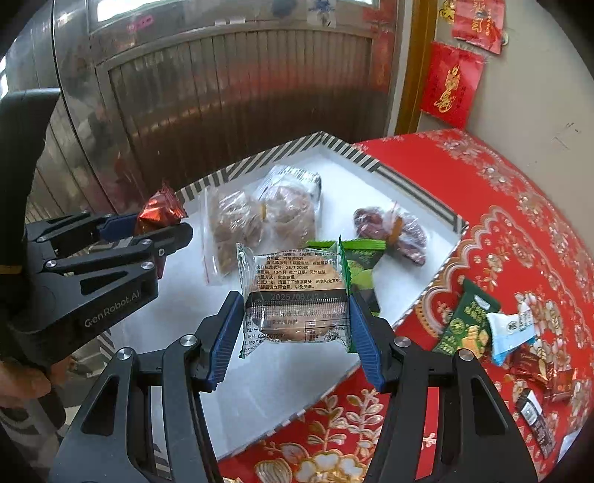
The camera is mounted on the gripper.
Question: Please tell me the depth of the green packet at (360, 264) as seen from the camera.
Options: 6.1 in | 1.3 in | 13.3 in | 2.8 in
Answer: 6.1 in

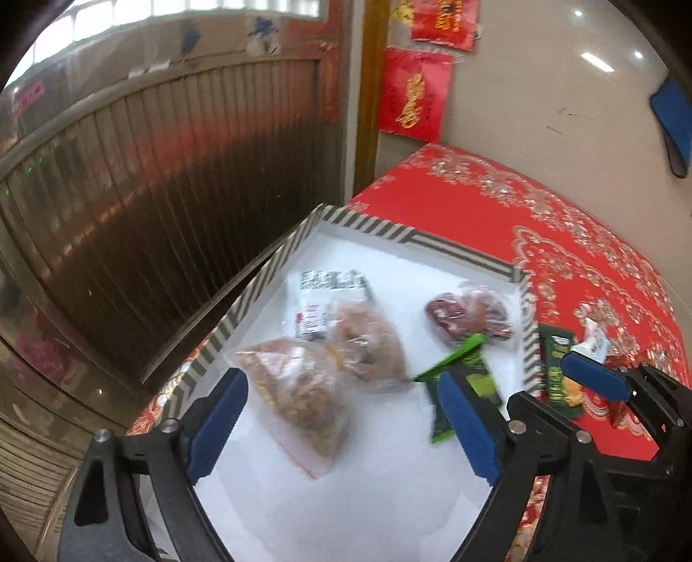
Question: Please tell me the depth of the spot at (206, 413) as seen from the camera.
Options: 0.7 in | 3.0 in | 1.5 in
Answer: 3.0 in

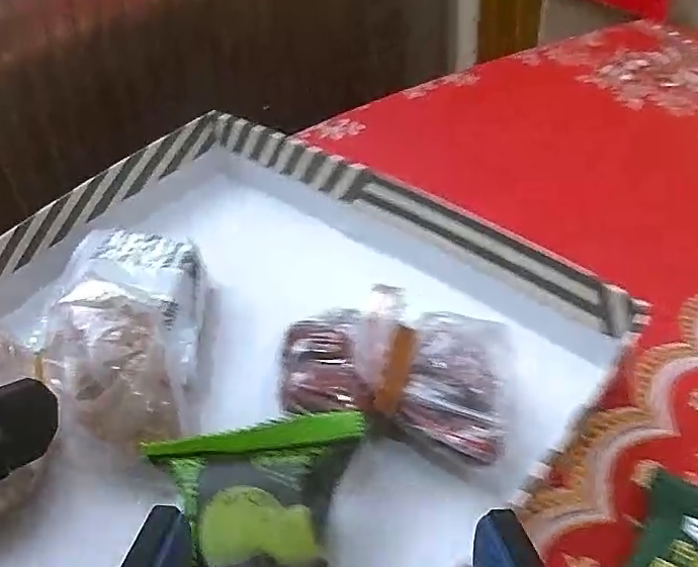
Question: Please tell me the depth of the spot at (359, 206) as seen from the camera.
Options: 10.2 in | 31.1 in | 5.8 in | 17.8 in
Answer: 10.2 in

